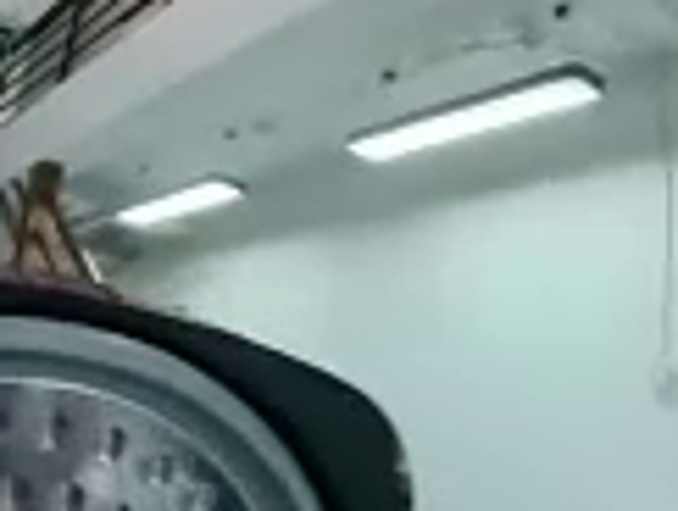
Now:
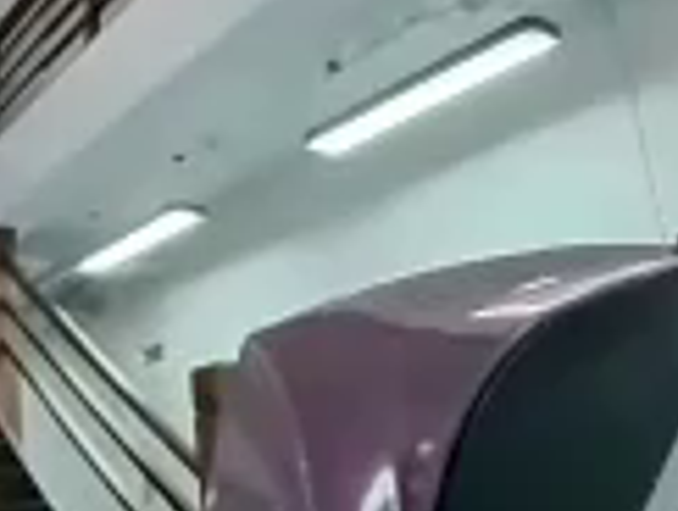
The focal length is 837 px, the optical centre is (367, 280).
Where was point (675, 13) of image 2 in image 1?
out of view
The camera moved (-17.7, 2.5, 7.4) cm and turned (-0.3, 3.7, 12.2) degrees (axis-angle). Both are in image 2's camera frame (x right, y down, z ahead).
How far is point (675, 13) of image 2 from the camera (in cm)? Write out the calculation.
Match in image 1: out of view, so can't triangulate
Estimated depth: about 291.6 cm
